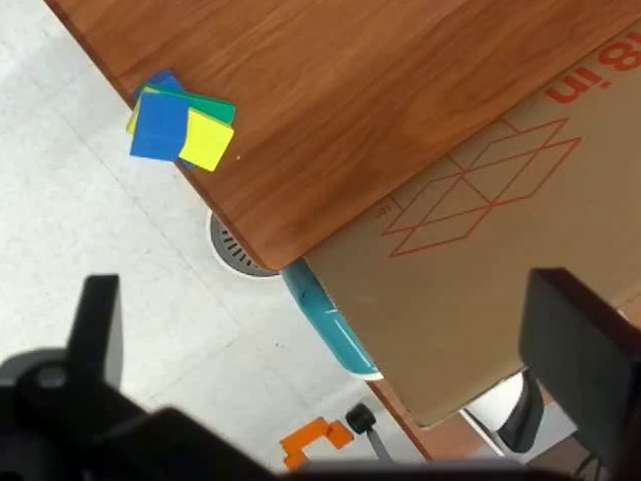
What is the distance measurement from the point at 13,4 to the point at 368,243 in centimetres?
86.2

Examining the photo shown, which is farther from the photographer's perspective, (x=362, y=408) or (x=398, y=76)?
(x=362, y=408)

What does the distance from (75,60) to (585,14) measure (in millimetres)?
874

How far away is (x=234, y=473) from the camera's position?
3.41 inches

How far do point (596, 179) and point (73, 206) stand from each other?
101.0 centimetres

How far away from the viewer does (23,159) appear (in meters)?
1.23

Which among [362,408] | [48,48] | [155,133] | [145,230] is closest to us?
[155,133]

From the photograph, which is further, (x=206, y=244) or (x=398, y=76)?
(x=206, y=244)

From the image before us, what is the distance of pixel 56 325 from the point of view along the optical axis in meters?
1.38

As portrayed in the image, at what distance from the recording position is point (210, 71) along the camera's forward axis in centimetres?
49.9

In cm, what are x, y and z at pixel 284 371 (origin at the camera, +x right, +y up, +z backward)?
(-7.9, -27.6, -158.5)

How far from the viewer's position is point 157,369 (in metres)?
1.50

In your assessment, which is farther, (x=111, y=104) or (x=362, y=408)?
(x=362, y=408)

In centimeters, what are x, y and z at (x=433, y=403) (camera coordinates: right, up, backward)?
(6.0, -9.0, -42.9)

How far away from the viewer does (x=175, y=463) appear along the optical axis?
0.09 meters

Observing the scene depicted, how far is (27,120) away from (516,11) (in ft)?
3.00

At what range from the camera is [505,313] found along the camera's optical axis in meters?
0.45

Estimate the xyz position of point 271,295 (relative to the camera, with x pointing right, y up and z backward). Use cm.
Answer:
(-10.0, -11.0, -148.7)

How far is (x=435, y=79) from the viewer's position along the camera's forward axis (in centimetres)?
54.4

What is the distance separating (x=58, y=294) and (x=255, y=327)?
39.9cm

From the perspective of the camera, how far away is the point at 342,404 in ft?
5.46

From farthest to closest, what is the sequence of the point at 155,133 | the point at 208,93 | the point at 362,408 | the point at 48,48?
the point at 362,408
the point at 48,48
the point at 208,93
the point at 155,133

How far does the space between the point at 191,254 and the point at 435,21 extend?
37.09 inches
